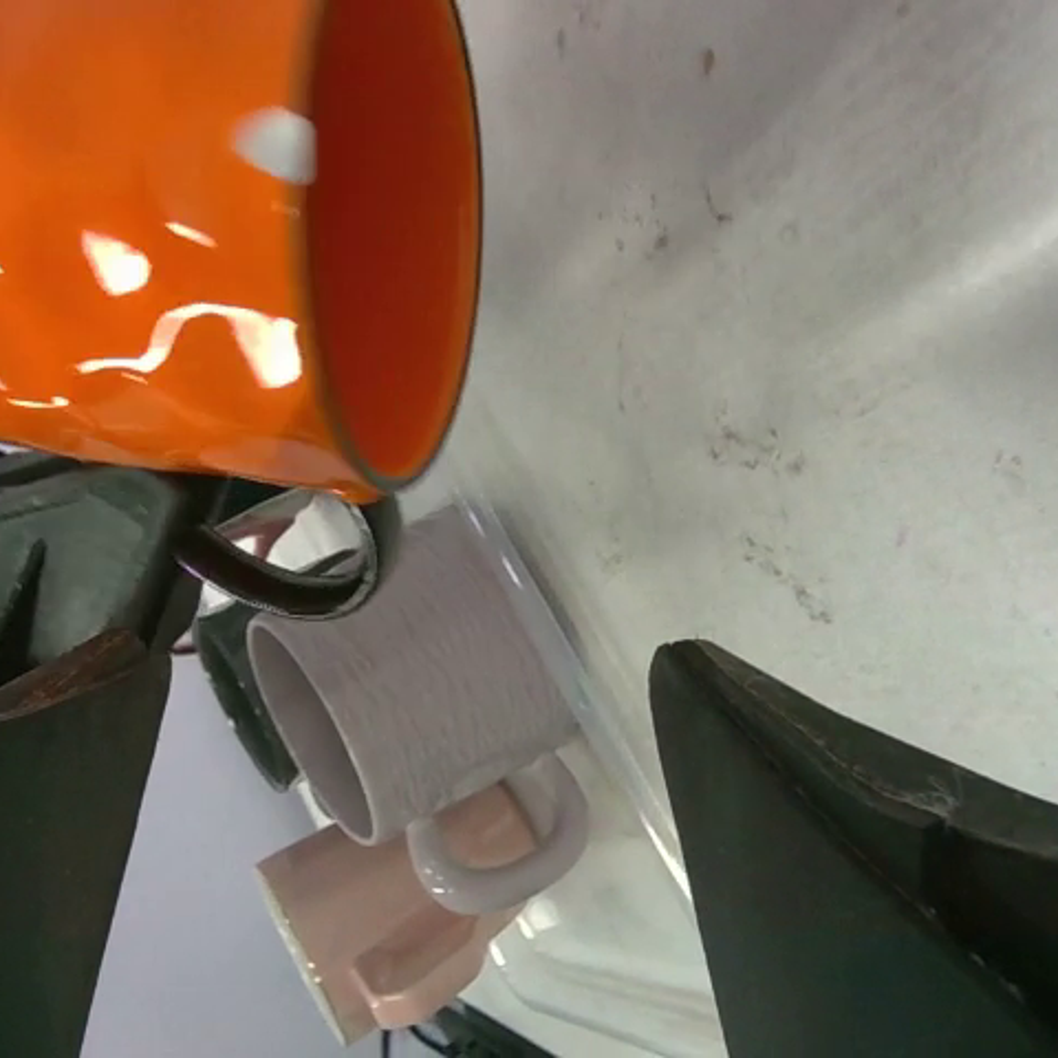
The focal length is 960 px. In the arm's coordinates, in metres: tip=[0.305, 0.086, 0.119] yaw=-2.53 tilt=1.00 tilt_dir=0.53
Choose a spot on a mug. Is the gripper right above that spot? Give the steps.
Mug: pixel (137, 221)
Spot straight below the gripper: (865, 405)
Offset right in the image ≈ -0.034 m
Offset up in the image ≈ 0.062 m
Image right, in the arm's axes = (cos(yaw), sin(yaw)) = (cos(-2.53), sin(-2.53)) = (-0.819, -0.574)
Image up, in the arm's axes = (-sin(yaw), cos(yaw)) = (0.574, -0.819)
Move = offset right × image right + offset up × image up = -0.034 × (-0.819, -0.574) + 0.062 × (0.574, -0.819) = (0.063, -0.031) m
Goal = tip + move = (0.305, 0.086) + (0.063, -0.031) = (0.368, 0.055) m
Distance to move = √(0.063² + (-0.031)²) = 0.070 m
Lined up (within 0.02 m)? 0.070 ≥ 0.02, so no
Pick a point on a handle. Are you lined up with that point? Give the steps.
Handle: pixel (292, 578)
Spot straight below the gripper: (865, 405)
Offset right in the image ≈ -0.042 m
Offset up in the image ≈ -0.025 m
Image right, in the arm's axes = (cos(yaw), sin(yaw)) = (cos(-2.53), sin(-2.53)) = (-0.819, -0.574)
Image up, in the arm's axes = (-sin(yaw), cos(yaw)) = (0.574, -0.819)
Move = offset right × image right + offset up × image up = -0.042 × (-0.819, -0.574) + (-0.025) × (0.574, -0.819) = (0.020, 0.045) m
Goal = tip + move = (0.305, 0.086) + (0.020, 0.045) = (0.325, 0.131) m
Distance to move = √(0.020² + 0.045²) = 0.049 m
Lined up (within 0.02 m)? 0.049 ≥ 0.02, so no
